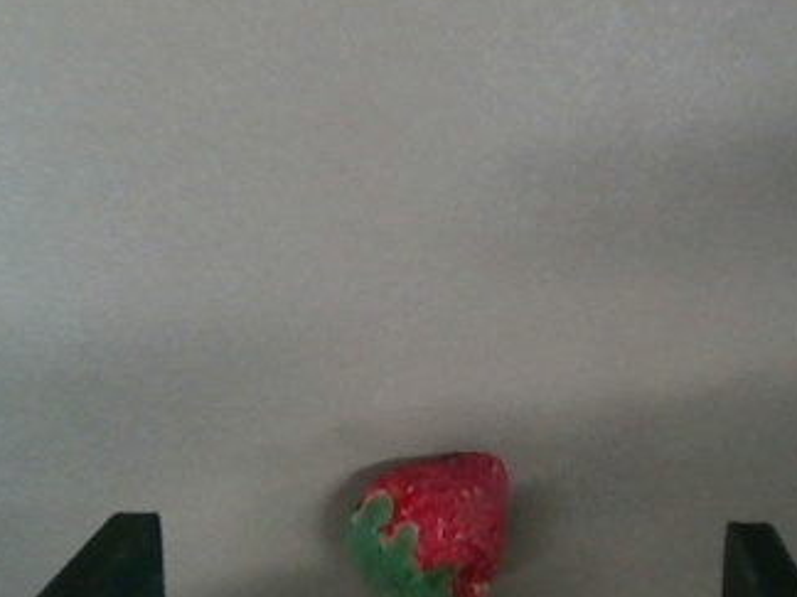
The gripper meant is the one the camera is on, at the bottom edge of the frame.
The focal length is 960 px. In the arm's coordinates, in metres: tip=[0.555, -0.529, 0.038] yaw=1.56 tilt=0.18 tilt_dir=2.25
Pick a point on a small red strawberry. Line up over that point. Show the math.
Small red strawberry: pixel (424, 534)
Where the gripper would land: (437, 540)
Gap right in the image: about -0.003 m
Gap up in the image: about 0.001 m
Image right, in the arm's axes = (cos(yaw), sin(yaw)) = (cos(1.56), sin(1.56)) = (0.011, 1.000)
Image up, in the arm's axes = (-sin(yaw), cos(yaw)) = (-1.000, 0.011)
Move = gap right * image right + gap up * image up = -0.003 * (0.011, 1.000) + 0.001 * (-1.000, 0.011) = (-0.001, -0.003) m
Target = tip + move = (0.555, -0.529) + (-0.001, -0.003) = (0.554, -0.532) m
Distance to move = sqrt((-0.001)^2 + (-0.003)^2) = 0.003 m
Lined up before the move (within 0.02 m)? 0.003 < 0.02, so yes
